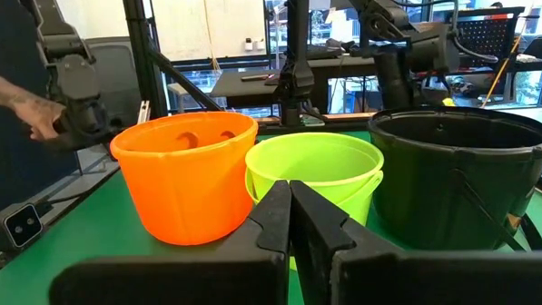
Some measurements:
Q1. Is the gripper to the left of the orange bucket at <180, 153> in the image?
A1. No.

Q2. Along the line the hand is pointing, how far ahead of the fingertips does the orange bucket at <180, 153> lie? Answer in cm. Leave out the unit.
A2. 17.4

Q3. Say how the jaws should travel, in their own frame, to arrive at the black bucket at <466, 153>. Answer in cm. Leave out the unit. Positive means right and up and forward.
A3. [16.2, -4.2, 13.7]

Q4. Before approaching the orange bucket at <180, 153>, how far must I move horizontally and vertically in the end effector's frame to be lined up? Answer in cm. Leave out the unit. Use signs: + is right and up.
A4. [-9.4, -5.8]

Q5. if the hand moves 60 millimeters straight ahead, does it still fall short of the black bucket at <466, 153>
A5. Yes.

